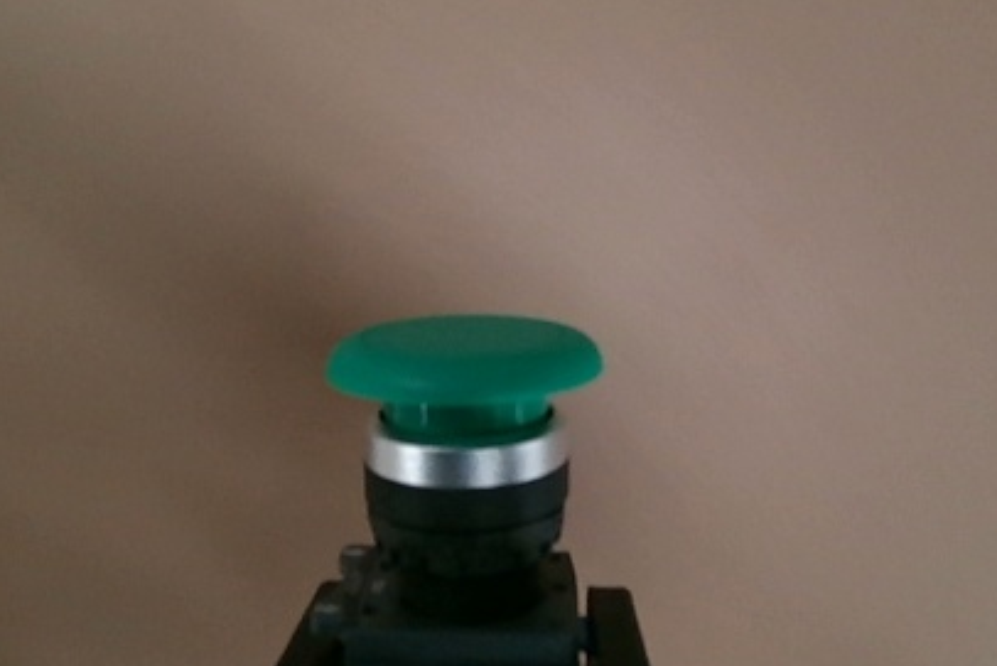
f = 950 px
Looking through the camera, the green cap is about fourteen centimetres away.
The real-world length of the green cap comes to approximately four centimetres.
